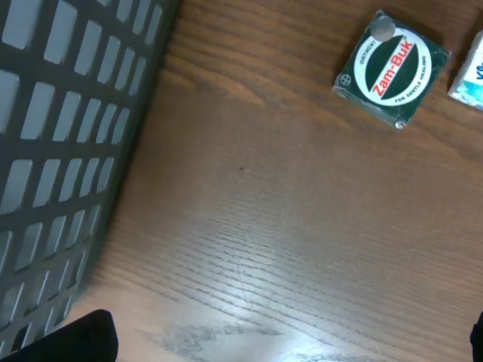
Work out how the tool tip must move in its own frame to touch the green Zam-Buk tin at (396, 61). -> Right by 7.7cm / up by 4.9cm / forward by 21.1cm.
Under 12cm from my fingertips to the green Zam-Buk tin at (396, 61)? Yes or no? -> No.
